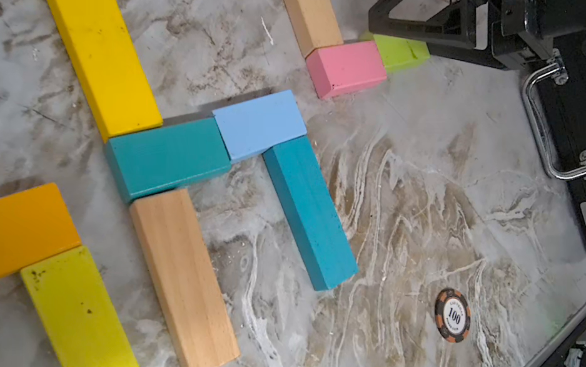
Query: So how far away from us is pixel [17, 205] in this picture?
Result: 0.18 m
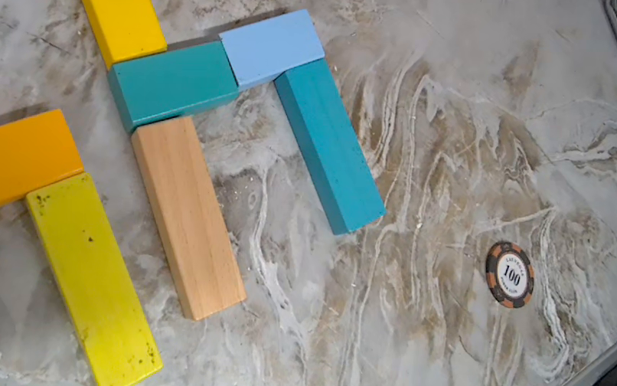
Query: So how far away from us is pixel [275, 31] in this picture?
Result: 0.28 m
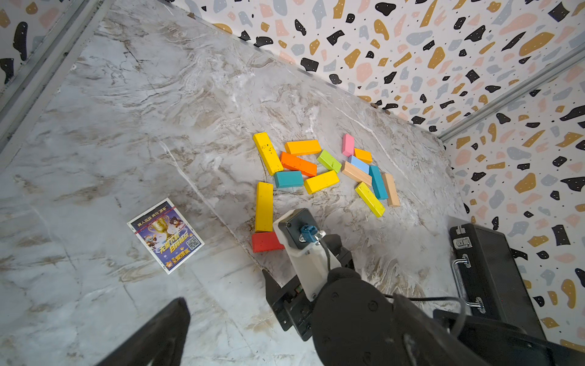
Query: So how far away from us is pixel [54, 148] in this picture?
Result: 0.29 m
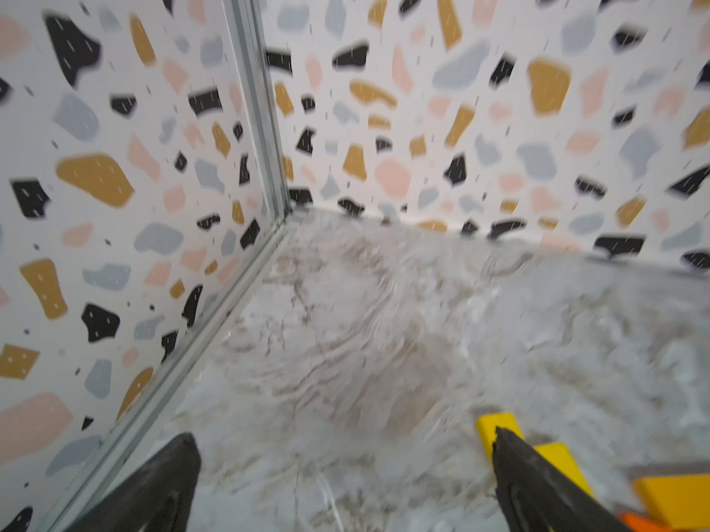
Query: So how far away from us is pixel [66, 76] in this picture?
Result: 0.23 m
